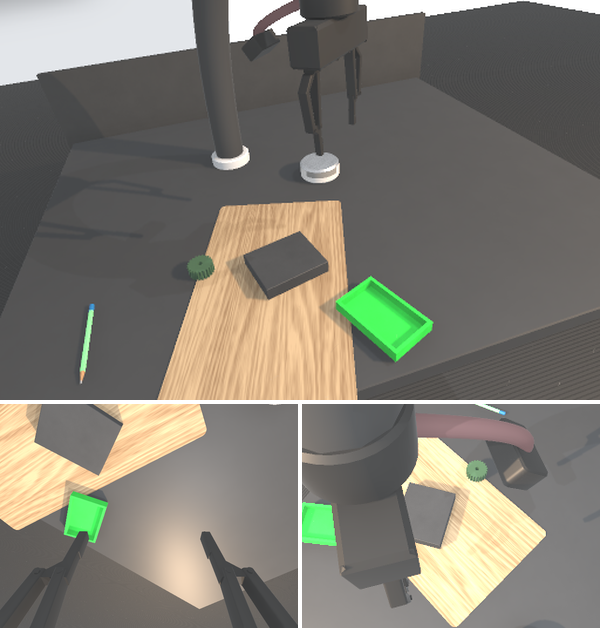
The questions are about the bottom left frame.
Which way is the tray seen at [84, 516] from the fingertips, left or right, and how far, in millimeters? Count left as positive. 136
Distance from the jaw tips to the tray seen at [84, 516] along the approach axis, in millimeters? 196
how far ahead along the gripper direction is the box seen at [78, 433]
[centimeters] 17.1
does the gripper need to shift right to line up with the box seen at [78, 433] no
